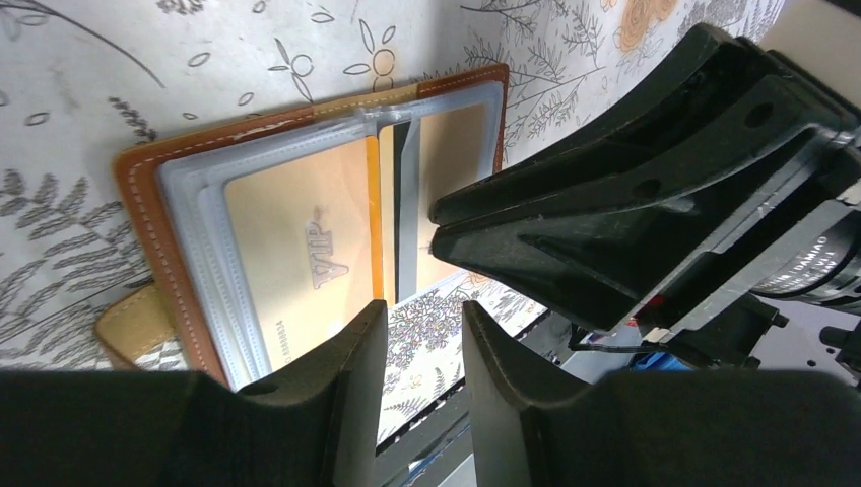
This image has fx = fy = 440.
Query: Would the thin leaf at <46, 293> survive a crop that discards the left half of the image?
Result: no
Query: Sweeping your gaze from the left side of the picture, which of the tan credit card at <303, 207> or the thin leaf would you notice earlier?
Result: the thin leaf
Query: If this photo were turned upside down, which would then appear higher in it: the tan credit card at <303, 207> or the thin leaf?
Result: the thin leaf
